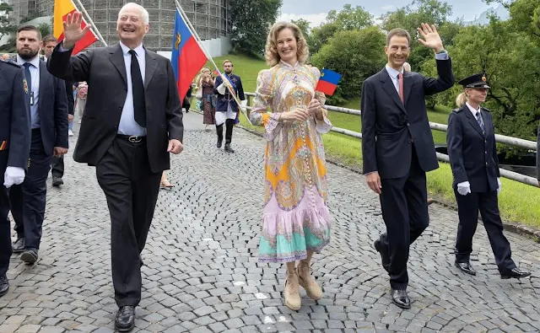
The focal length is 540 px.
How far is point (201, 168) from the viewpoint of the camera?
10.8 metres

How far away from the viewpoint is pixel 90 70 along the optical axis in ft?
13.1

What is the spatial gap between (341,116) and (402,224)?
4300 cm

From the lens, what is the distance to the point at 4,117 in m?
4.43

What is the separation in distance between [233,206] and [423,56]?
62028mm

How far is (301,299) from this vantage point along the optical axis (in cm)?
446

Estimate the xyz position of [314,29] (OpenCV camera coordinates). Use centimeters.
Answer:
(638, -1980, 7775)

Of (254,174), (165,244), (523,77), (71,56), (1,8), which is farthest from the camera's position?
(1,8)

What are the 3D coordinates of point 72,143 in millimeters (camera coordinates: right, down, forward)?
(-5055, -585, 13859)

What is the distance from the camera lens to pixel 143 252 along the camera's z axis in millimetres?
5602

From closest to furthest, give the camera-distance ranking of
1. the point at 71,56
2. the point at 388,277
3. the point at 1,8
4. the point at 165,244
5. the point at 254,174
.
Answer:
the point at 71,56
the point at 388,277
the point at 165,244
the point at 254,174
the point at 1,8

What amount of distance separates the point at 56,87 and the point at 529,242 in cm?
563

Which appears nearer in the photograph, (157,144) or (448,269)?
(157,144)

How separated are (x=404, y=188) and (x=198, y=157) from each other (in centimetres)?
805

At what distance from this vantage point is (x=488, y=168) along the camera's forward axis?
202 inches

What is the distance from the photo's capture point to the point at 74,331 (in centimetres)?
379

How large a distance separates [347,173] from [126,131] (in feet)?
24.2

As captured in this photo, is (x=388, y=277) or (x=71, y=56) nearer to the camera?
(x=71, y=56)

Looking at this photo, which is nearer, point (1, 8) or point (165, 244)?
point (165, 244)

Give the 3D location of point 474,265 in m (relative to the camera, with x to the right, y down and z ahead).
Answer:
(2.07, 1.01, 5.45)

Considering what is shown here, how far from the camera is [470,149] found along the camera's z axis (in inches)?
206

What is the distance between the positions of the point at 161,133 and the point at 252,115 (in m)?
0.72

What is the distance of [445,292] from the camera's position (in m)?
4.68
